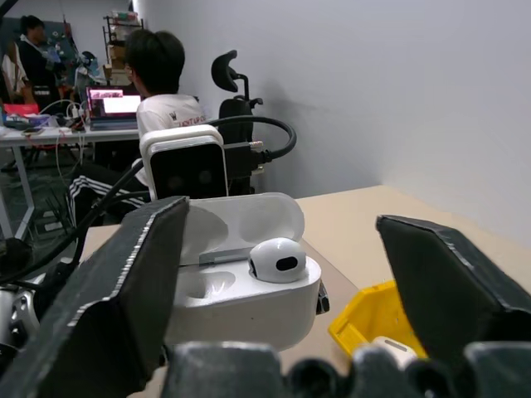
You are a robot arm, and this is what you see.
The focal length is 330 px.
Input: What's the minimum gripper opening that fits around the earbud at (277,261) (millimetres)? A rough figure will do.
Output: Just about 20 mm.
